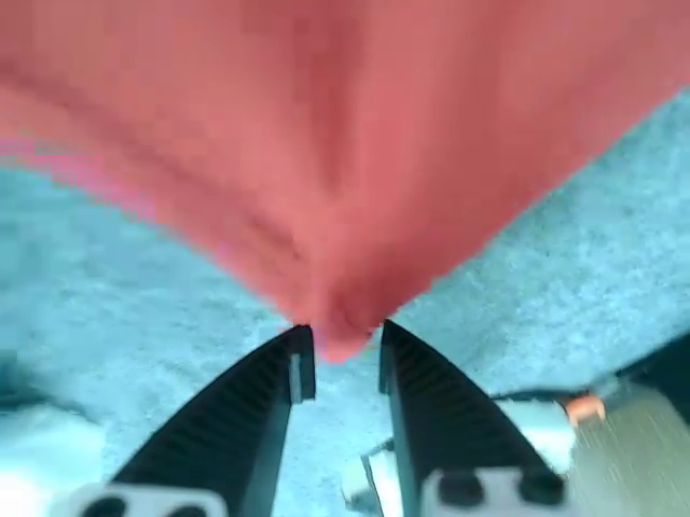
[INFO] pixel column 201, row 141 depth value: 10.9 cm
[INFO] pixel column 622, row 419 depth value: 36.4 cm
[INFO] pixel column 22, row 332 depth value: 14.3 cm
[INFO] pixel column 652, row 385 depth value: 23.4 cm
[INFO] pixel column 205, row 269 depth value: 14.0 cm
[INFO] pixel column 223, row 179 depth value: 11.7 cm
